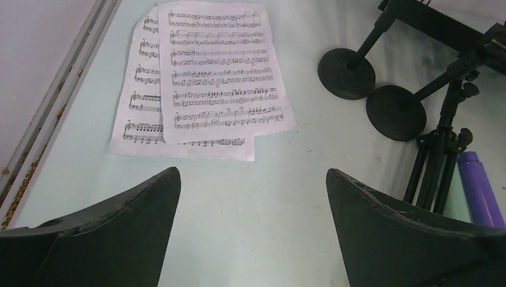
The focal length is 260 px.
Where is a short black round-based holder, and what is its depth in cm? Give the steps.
Pixel: (348, 83)
Edges: (321, 57), (371, 91)
Size in pixels = √((371 − 321)² + (91 − 57)²) = 60 px
Real size ≈ 11.1 cm
Distance = focal length × real size / size in pixels = 260 × 11.1 / 60 = 48.1 cm
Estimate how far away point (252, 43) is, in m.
0.486
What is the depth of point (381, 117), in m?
0.450
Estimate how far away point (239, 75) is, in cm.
45.5
